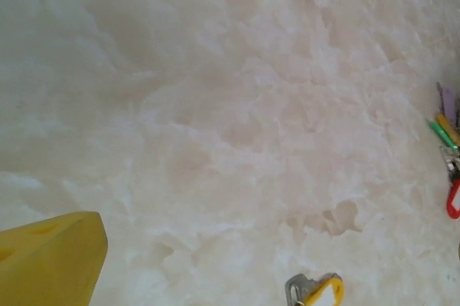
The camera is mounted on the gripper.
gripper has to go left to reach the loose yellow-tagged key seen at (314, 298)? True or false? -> False.
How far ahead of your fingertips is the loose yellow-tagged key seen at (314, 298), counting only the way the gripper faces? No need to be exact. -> Around 10 centimetres.
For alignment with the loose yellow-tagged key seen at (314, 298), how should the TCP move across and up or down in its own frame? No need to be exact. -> Right 2 centimetres and down 17 centimetres.
